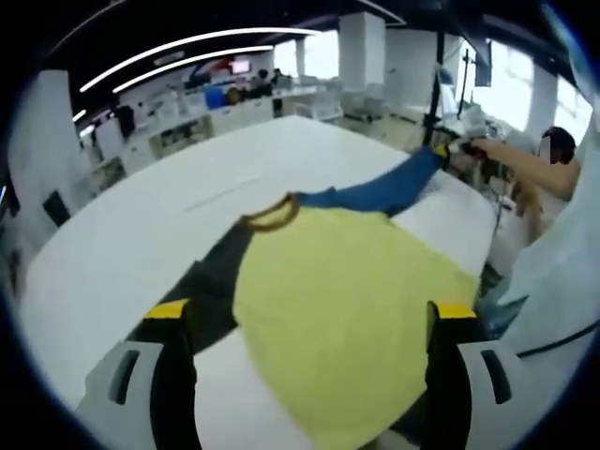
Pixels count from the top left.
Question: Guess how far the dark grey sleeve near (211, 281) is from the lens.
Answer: Approximately 29.3 centimetres.

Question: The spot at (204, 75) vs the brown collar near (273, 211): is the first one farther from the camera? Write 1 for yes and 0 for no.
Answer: 1

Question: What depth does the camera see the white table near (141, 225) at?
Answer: That's 41.0 centimetres.

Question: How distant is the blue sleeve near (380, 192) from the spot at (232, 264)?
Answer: Estimated: 36.6 centimetres.

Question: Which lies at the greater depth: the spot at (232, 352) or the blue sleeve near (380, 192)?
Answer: I'd go with the blue sleeve near (380, 192).

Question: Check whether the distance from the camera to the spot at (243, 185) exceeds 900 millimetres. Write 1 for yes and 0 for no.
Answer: 0

